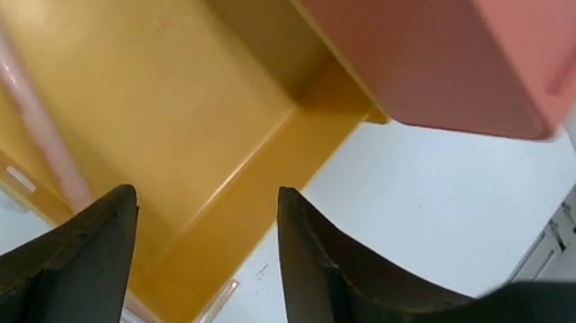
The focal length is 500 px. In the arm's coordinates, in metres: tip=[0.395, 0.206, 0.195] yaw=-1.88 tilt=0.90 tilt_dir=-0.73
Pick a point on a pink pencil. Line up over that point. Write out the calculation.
Pink pencil: at (10, 80)
Going straight down, the gripper lands at: (116, 157)
Error right in the picture ≈ -0.047 m
Error up in the picture ≈ 0.036 m
Picture right, in the arm's axes = (cos(yaw), sin(yaw)) = (cos(-1.88), sin(-1.88)) = (-0.304, -0.953)
Picture up, in the arm's axes = (-sin(yaw), cos(yaw)) = (0.953, -0.304)
Move = error right × picture right + error up × picture up = -0.047 × (-0.304, -0.953) + 0.036 × (0.953, -0.304) = (0.049, 0.034) m
Goal = tip + move = (0.395, 0.206) + (0.049, 0.034) = (0.444, 0.240) m
Distance to move = √(0.049² + 0.034²) = 0.060 m
Lined up already (within 0.02 m)? 0.060 ≥ 0.02, so no
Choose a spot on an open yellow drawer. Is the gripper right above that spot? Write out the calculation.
Open yellow drawer: at (188, 61)
Going straight down, the gripper lands at: (116, 157)
Error right in the picture ≈ 0.036 m
Error up in the picture ≈ 0.047 m
Picture right, in the arm's axes = (cos(yaw), sin(yaw)) = (cos(-1.88), sin(-1.88)) = (-0.304, -0.953)
Picture up, in the arm's axes = (-sin(yaw), cos(yaw)) = (0.953, -0.304)
Move = error right × picture right + error up × picture up = 0.036 × (-0.304, -0.953) + 0.047 × (0.953, -0.304) = (0.034, -0.049) m
Goal = tip + move = (0.395, 0.206) + (0.034, -0.049) = (0.429, 0.157) m
Distance to move = √(0.034² + (-0.049)²) = 0.060 m
Lined up (within 0.02 m)? 0.060 ≥ 0.02, so no
